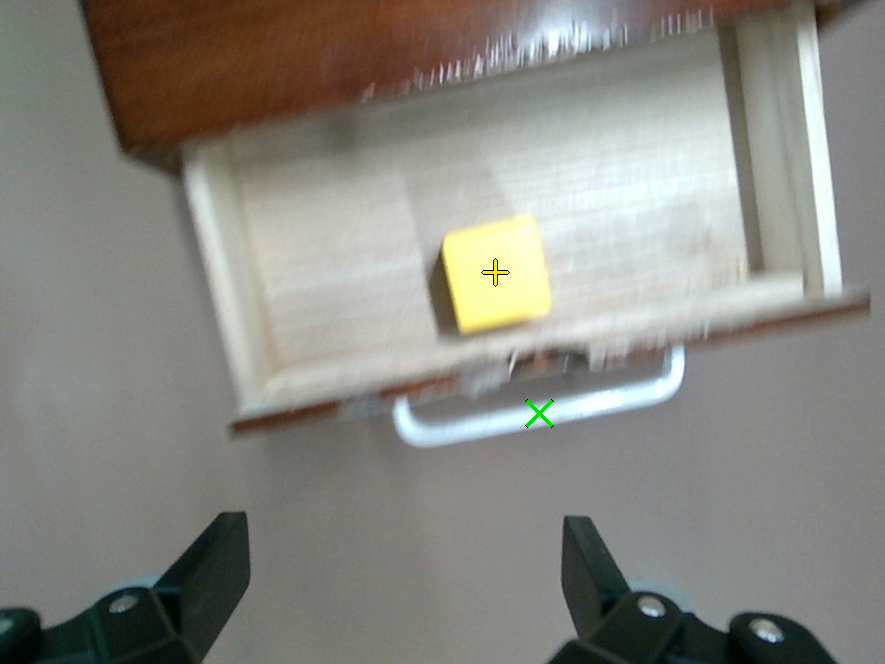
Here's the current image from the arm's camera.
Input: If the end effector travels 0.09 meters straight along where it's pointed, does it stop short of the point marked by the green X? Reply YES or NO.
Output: YES.
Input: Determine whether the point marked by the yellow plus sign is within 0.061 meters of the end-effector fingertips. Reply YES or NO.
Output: NO.
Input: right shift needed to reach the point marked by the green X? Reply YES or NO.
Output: YES.
